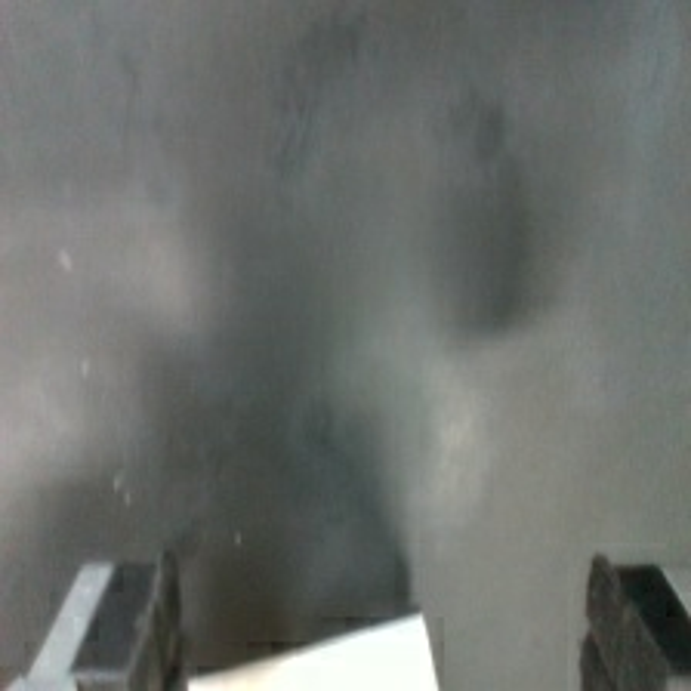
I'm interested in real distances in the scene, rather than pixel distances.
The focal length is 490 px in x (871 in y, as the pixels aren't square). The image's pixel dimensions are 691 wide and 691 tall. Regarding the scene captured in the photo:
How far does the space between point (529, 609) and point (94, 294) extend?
0.108 meters

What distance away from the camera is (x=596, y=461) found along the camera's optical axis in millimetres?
115

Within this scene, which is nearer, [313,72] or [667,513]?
[313,72]

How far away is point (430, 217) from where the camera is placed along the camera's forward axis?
0.092 m

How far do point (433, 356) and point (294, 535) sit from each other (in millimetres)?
38

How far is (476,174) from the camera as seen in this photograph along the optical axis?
0.091m

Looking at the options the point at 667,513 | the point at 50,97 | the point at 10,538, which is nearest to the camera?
the point at 50,97

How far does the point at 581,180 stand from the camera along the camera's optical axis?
0.095m

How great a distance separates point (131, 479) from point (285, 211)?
1.74 inches

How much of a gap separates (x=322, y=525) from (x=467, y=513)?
0.111 ft

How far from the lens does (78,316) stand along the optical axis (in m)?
0.087

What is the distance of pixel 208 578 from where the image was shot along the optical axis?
107mm

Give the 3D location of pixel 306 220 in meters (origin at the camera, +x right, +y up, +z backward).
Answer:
(-0.008, 0.012, -0.089)

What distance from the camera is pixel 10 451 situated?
0.303ft

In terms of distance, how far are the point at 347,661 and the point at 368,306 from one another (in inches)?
2.00

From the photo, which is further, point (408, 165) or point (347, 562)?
point (347, 562)

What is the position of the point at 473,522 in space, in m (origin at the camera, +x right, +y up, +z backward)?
(0.029, -0.024, -0.115)

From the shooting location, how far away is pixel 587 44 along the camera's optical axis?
0.088 metres

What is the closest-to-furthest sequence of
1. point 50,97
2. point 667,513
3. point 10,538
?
point 50,97
point 10,538
point 667,513

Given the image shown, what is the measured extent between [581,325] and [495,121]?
3.4 centimetres

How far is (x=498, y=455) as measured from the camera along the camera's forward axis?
110 millimetres

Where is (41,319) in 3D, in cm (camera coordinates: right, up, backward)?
(-5.5, 0.2, -8.6)
